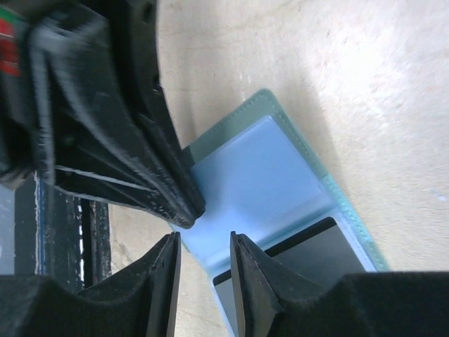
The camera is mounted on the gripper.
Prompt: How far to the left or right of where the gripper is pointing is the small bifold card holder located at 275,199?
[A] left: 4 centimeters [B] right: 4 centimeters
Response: [B] right: 4 centimeters

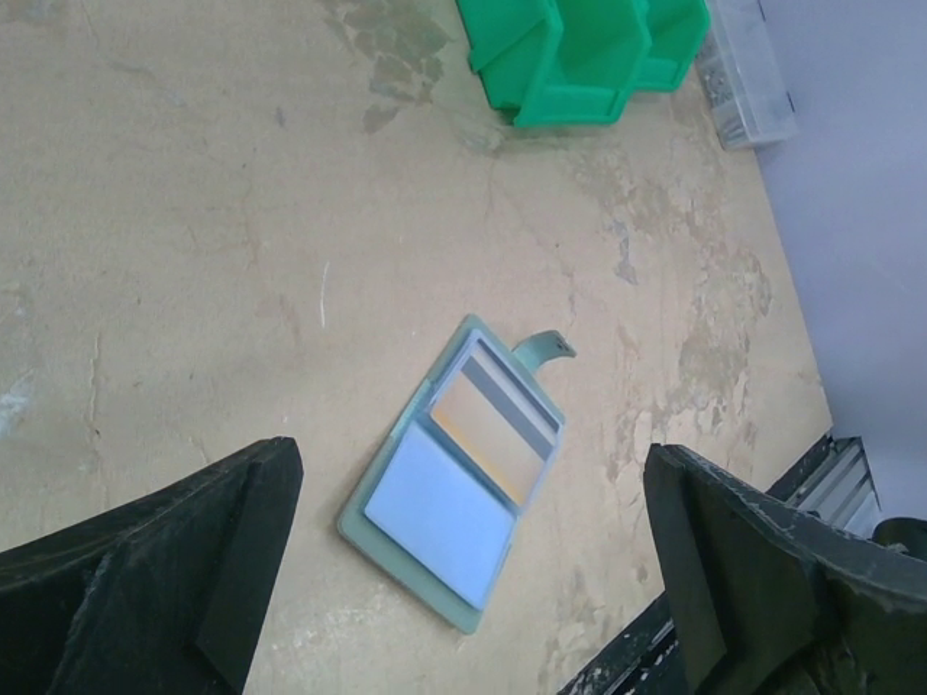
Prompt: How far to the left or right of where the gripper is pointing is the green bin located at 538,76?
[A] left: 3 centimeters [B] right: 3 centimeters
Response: [B] right: 3 centimeters

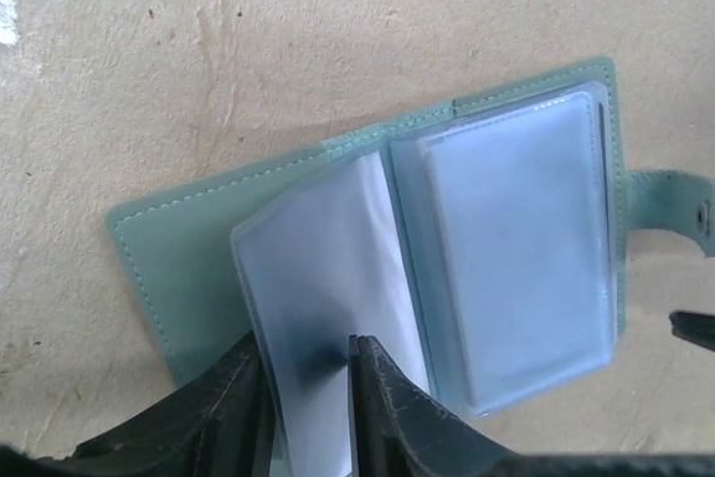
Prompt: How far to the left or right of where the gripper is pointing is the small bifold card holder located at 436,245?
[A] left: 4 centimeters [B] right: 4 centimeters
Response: [B] right: 4 centimeters

